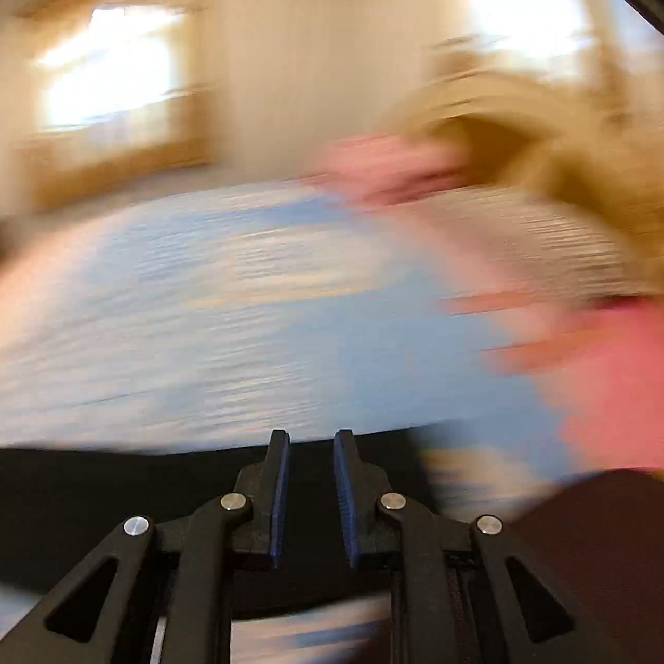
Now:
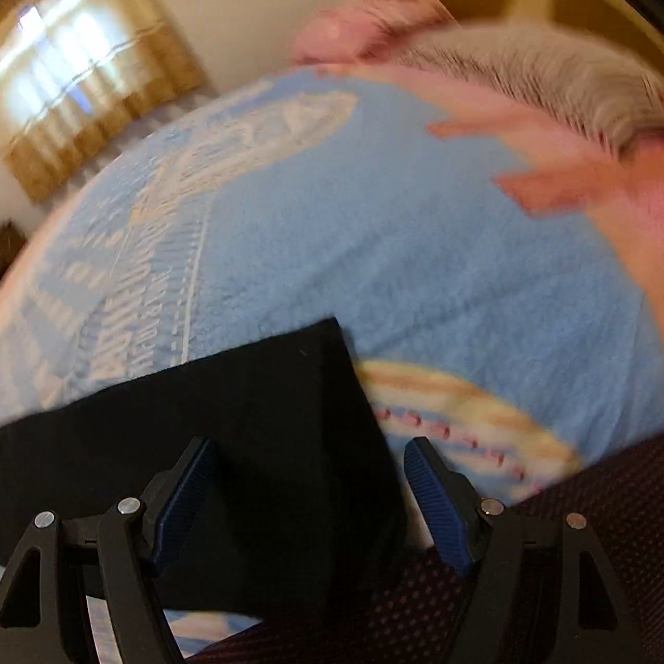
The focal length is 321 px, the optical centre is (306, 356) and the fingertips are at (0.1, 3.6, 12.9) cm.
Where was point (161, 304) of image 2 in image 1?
[280, 393]
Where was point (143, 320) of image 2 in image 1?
[268, 400]
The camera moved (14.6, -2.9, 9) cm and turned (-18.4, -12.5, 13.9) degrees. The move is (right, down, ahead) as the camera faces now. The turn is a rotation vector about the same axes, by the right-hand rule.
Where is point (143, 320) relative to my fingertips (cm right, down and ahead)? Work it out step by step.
Match in image 1: (268, 400)
Lens distortion: too large to triangulate
Estimated depth ≈ 20.8 cm
Right of the camera ≈ -11.7 cm
Down from the camera ≈ -2.6 cm
From the fingertips = (right, down, depth) − fingertips = (-11.7, -2.6, 20.8) − (0.1, 3.6, 12.9) = (-11.8, -6.2, 7.9) cm
Between the fingers? no
